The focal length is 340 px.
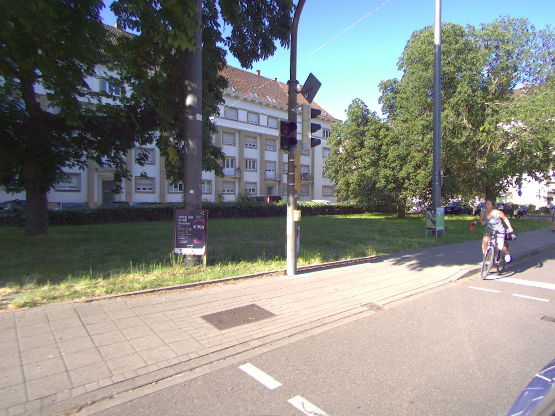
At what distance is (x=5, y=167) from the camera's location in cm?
1238

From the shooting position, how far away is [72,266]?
6.54 meters

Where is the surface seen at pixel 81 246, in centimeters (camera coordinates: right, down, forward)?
(-573, 108, 997)

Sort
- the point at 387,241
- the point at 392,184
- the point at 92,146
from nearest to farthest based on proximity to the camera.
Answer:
the point at 387,241
the point at 92,146
the point at 392,184

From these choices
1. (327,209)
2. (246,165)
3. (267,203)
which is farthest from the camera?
(246,165)

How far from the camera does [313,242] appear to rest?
10.6 metres

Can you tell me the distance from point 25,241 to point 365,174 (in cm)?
2160

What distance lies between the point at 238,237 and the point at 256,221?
8279mm

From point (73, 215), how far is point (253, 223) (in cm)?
958

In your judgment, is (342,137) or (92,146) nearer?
(92,146)

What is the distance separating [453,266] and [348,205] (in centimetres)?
2756

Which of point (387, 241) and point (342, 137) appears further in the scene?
point (342, 137)

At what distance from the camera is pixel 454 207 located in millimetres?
37431

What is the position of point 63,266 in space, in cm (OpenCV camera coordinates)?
(-407, 108, 648)

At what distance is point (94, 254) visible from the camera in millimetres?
8151

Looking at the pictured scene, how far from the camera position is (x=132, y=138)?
45.0 ft

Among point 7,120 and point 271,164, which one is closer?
point 7,120

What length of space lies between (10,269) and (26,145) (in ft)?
23.7

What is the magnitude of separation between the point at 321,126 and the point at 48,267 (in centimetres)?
584

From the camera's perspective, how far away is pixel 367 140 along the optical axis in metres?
26.9

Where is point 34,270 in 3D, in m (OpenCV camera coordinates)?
(-4.40, 1.10, 6.16)

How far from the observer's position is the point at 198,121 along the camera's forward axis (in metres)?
6.86

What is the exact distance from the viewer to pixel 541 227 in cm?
1861
